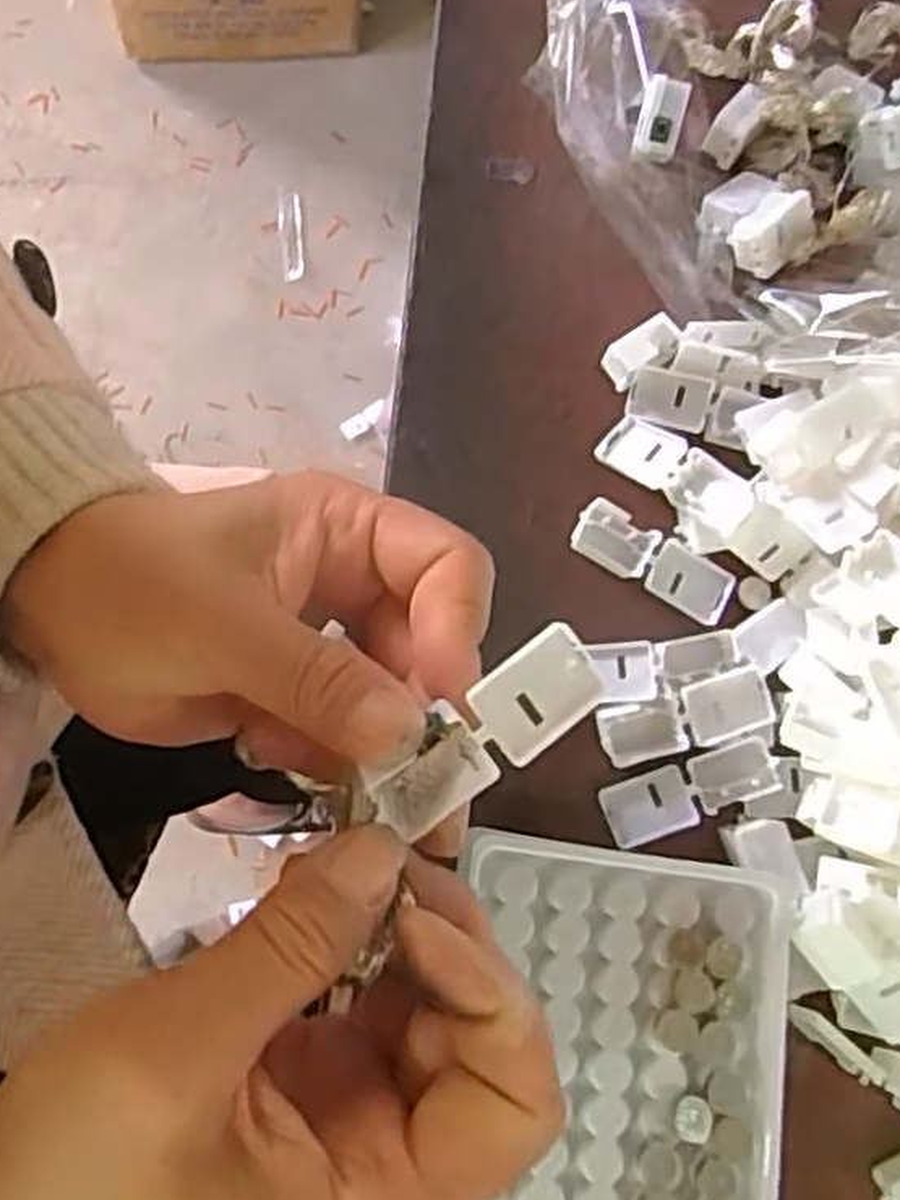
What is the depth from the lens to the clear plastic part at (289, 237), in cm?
114.6
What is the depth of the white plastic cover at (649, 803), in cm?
32.6
